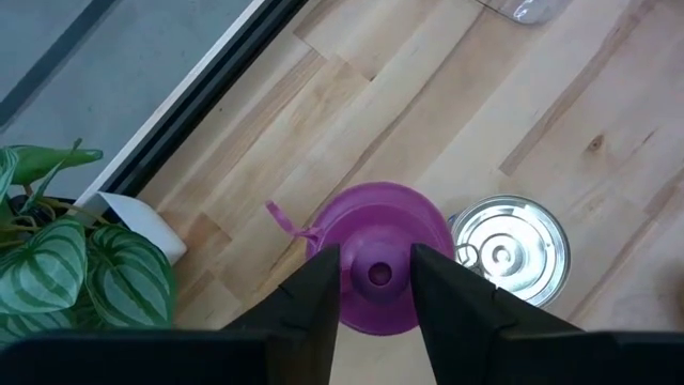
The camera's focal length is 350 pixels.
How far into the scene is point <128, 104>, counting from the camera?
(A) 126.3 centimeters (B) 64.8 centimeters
(A) 126.3 centimeters
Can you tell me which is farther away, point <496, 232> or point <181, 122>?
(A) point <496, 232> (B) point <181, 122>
(B) point <181, 122>
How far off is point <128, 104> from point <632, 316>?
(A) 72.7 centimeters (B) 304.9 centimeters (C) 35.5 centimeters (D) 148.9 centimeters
(D) 148.9 centimeters
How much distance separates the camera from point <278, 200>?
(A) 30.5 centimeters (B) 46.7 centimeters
(A) 30.5 centimeters
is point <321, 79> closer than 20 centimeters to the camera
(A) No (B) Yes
(A) No
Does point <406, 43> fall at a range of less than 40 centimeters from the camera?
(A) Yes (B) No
(A) Yes
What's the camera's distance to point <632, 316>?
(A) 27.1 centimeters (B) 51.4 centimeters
(A) 27.1 centimeters
